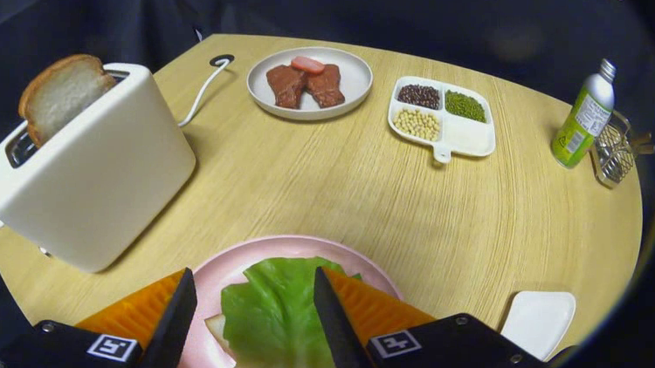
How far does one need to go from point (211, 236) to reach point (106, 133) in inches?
6.47

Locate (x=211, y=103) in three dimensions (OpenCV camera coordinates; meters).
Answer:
(-0.190, -0.156, 0.434)

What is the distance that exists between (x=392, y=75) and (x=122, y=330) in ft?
1.76

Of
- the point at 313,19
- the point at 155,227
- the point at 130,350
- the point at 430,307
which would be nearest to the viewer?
the point at 130,350

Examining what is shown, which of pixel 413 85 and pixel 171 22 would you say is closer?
pixel 413 85

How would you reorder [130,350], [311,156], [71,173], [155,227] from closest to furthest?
1. [130,350]
2. [71,173]
3. [155,227]
4. [311,156]

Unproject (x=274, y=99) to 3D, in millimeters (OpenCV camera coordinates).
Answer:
(-79, -150, 423)

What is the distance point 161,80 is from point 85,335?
2.000ft

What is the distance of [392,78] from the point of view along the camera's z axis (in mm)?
477

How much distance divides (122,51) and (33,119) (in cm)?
82.5

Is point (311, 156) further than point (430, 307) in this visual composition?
Yes

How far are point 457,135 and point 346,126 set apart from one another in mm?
159

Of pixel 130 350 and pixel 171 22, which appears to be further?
pixel 171 22

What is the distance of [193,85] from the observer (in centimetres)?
47.5

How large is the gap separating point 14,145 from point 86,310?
22.7cm

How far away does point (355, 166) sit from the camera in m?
0.35

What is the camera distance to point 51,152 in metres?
0.14

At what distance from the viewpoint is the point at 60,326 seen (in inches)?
2.00

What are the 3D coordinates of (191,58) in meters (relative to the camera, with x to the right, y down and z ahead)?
(-0.306, -0.338, 0.555)

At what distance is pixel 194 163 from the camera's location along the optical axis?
0.33 m

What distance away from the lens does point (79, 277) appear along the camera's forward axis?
23.3 centimetres

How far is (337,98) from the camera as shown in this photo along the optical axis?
0.40 metres

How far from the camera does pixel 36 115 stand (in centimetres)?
12.9
